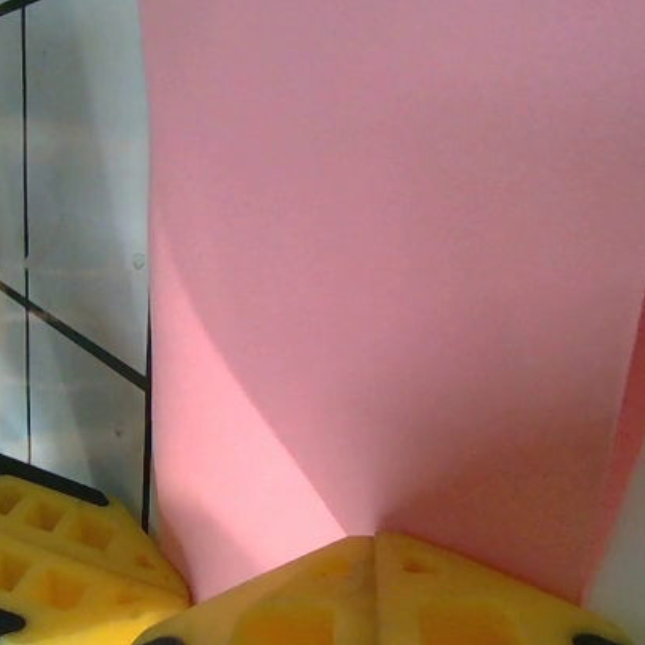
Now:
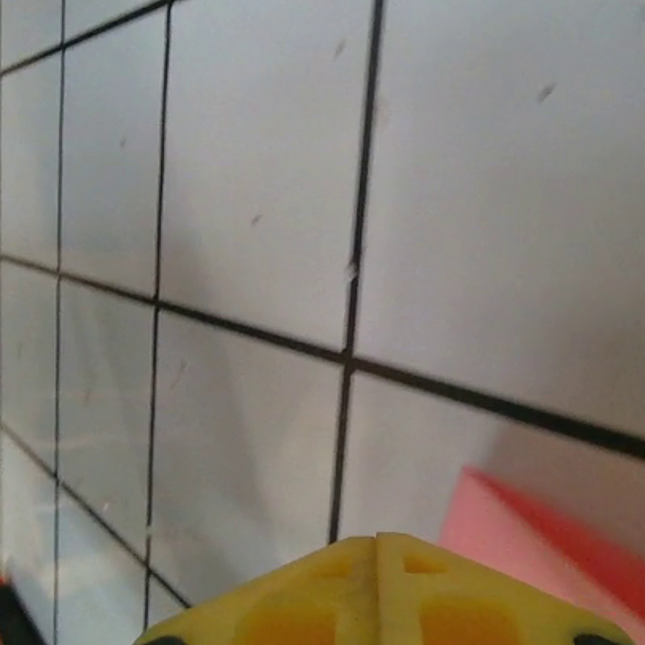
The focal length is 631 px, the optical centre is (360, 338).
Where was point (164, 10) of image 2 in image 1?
out of view
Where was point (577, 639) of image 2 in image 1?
on the gripper
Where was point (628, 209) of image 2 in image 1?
out of view
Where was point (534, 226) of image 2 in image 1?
out of view
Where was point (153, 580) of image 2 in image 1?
[31, 314]
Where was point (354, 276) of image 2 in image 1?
out of view
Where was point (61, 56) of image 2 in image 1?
out of view
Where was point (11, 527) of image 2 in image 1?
out of view
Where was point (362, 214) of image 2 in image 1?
out of view
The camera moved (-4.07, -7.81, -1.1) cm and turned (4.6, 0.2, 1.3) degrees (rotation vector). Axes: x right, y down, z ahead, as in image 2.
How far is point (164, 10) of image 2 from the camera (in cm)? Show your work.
Match in image 1: out of view, so can't triangulate
Depth: about 20.7 cm
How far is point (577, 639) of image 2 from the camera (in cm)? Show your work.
Match in image 1: it moves with the camera, so can't triangulate
Depth: about 6.2 cm
